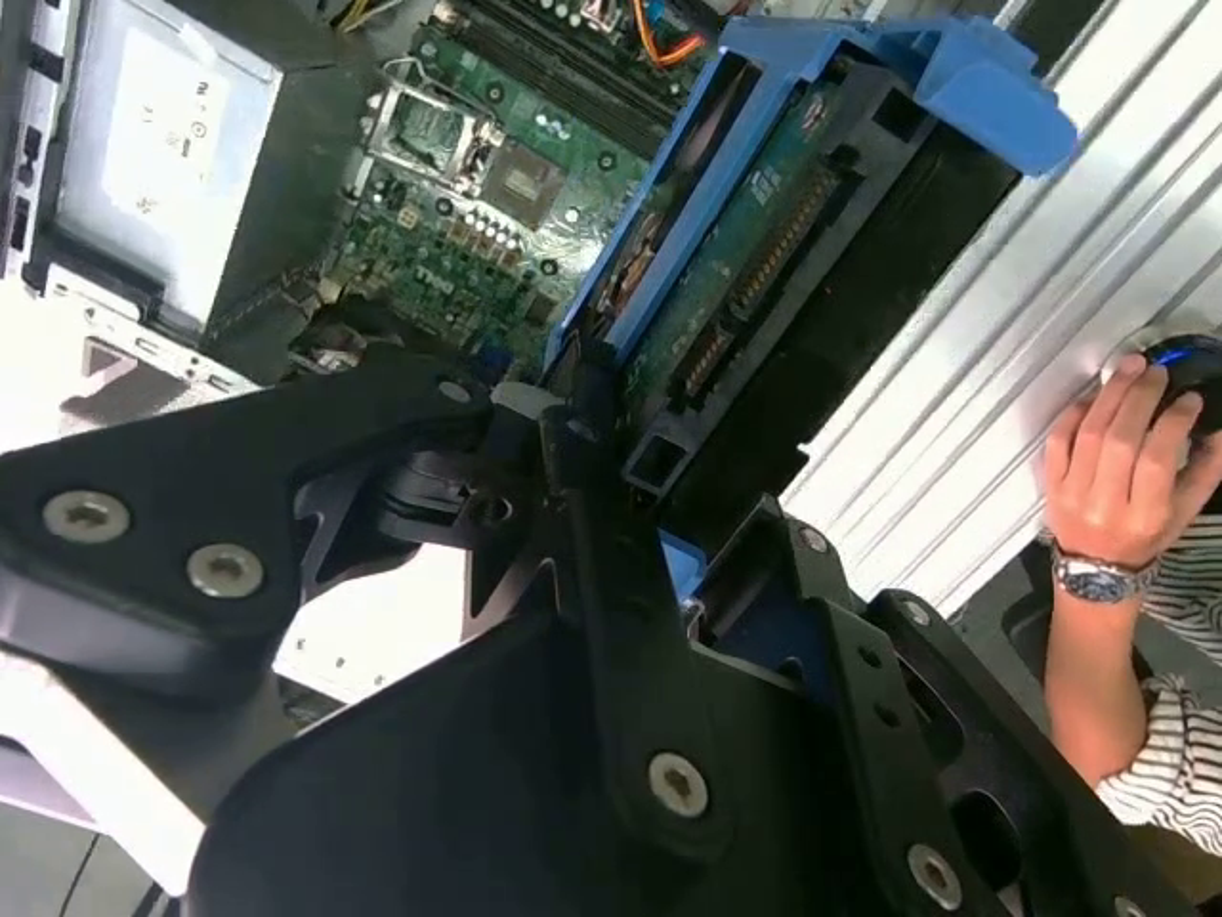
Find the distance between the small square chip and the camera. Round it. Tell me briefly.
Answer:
Depth: 46 cm.
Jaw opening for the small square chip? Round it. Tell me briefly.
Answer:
I'd estimate 4 cm.
